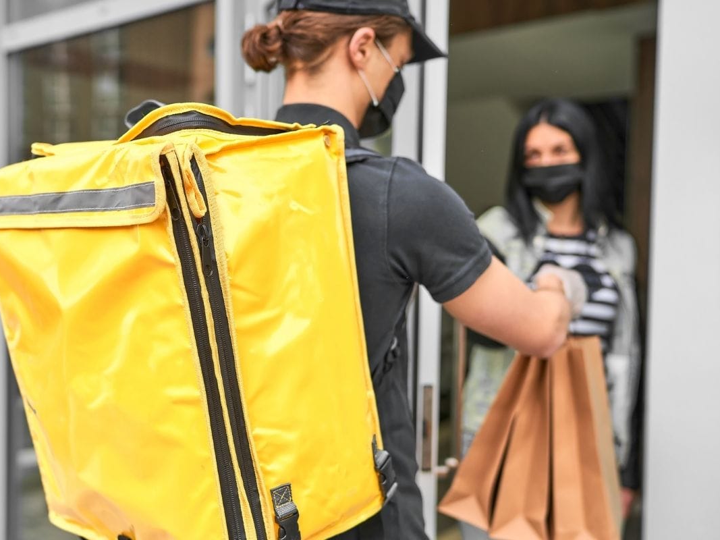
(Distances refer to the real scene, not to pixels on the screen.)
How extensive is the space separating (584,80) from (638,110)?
1.03 m

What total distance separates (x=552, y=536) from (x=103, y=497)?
2.79 feet

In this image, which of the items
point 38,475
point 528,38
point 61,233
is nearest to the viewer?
point 61,233

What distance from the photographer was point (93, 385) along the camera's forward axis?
791 millimetres

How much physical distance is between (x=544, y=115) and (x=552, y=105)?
0.12ft

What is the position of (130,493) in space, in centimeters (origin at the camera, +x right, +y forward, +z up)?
(-27, 79, -26)

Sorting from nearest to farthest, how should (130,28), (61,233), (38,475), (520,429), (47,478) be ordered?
(61,233), (47,478), (520,429), (130,28), (38,475)

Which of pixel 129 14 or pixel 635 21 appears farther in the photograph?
pixel 635 21

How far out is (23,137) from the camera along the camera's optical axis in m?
2.41

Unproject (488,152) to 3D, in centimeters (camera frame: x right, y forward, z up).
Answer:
(34, 184, 31)

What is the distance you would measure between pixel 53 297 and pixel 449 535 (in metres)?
1.12

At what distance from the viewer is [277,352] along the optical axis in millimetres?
774

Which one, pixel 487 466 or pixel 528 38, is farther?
pixel 528 38

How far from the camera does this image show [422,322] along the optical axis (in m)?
1.47

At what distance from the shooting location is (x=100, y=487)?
81 cm

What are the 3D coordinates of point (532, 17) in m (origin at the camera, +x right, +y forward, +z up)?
(0.89, 3.55, 1.30)

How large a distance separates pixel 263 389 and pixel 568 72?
14.9 ft

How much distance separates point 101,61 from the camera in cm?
223

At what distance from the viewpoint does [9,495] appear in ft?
7.94

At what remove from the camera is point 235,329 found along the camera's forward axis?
0.75m

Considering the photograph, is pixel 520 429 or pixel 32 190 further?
pixel 520 429

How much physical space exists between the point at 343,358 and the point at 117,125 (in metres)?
1.69

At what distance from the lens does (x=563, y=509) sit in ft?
4.16
